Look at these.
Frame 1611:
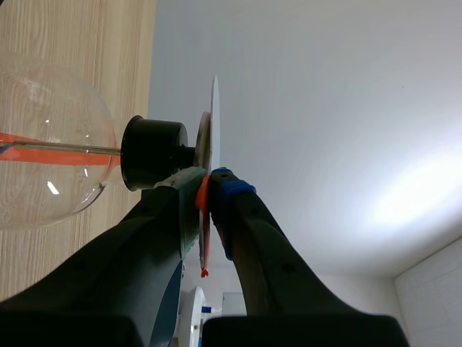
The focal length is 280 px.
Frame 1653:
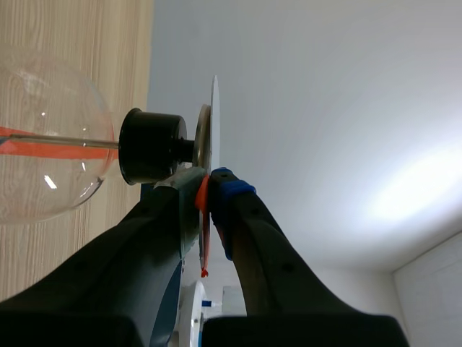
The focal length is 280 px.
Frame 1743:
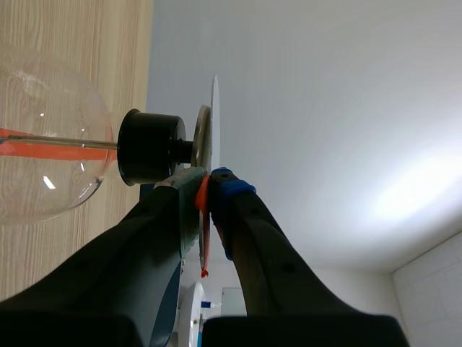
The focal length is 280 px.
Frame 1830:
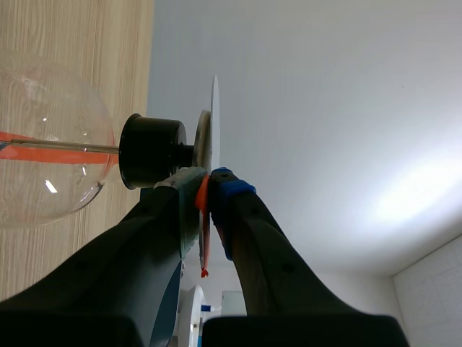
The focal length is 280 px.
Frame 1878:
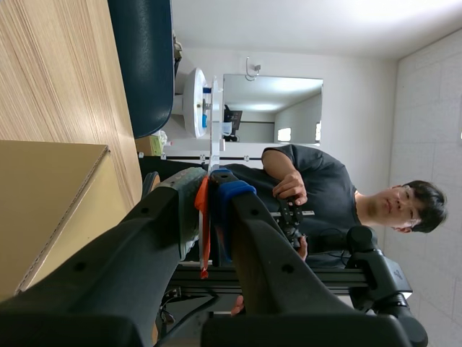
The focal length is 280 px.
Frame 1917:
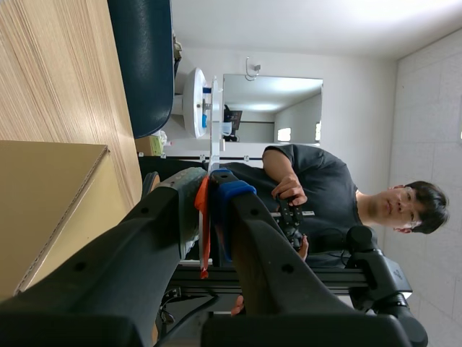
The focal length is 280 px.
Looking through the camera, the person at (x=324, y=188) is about 107 centimeters away.
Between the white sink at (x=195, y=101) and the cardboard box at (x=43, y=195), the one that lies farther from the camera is the white sink.
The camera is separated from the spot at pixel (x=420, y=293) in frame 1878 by 219 centimeters.
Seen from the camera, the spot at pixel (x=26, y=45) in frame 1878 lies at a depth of 24 centimeters.
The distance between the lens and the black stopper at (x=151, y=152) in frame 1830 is 13 centimeters.
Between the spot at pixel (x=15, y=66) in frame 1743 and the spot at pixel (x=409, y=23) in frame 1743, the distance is 112 centimeters.
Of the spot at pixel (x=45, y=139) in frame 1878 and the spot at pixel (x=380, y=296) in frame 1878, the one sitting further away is the spot at pixel (x=380, y=296) in frame 1878.
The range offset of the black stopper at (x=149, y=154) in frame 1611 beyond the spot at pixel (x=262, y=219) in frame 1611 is 4 centimeters.
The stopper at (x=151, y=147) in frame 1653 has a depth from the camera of 13 centimeters.
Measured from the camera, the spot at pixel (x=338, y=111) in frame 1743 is 121 centimeters away.
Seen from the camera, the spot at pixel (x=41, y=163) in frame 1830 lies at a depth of 12 centimeters.
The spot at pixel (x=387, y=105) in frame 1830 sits 117 centimeters from the camera.
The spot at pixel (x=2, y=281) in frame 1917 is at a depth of 10 centimeters.
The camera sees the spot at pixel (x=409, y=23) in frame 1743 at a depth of 93 centimeters.
